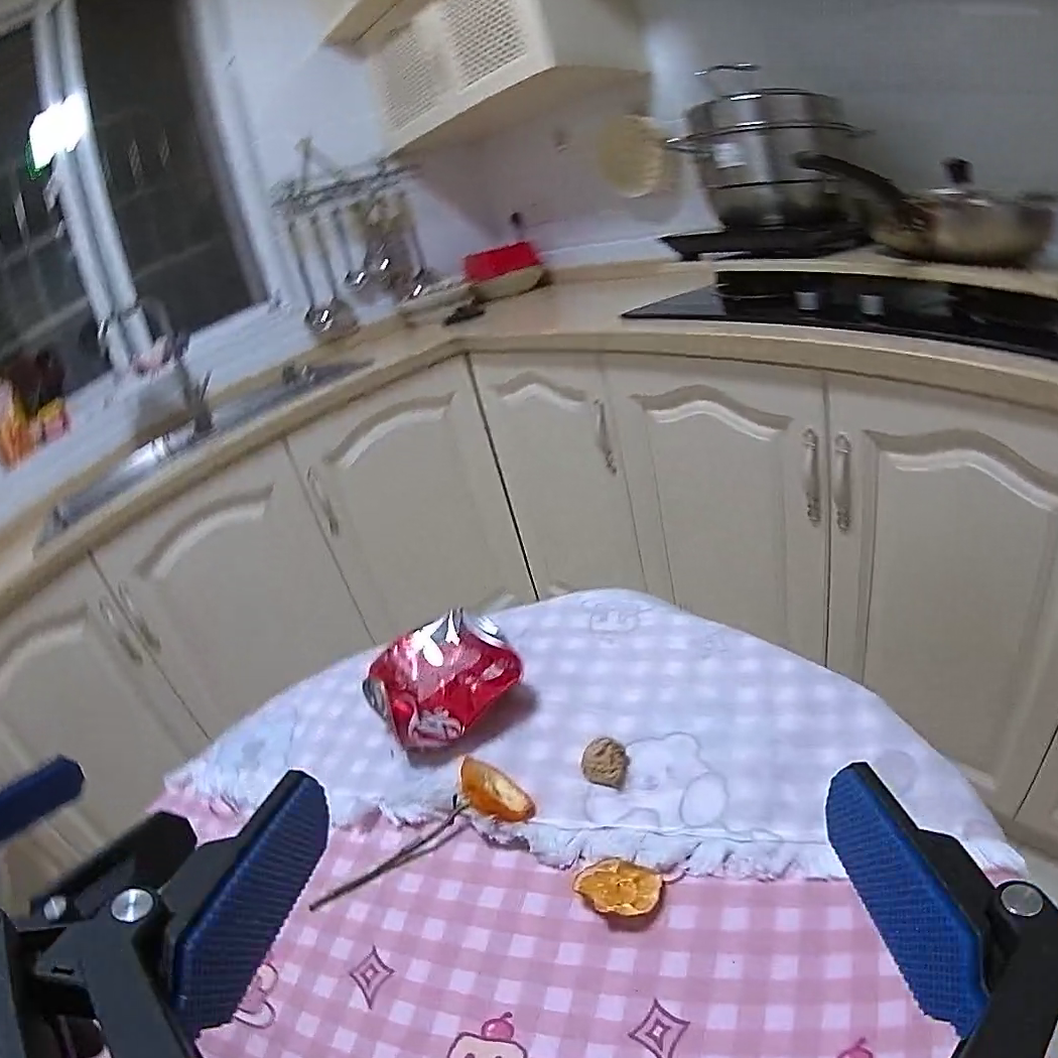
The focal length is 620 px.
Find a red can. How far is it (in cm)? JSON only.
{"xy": [441, 673], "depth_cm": 40.2}
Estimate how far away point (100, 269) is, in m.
1.106
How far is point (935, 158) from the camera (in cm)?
79.9
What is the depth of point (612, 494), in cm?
116.4
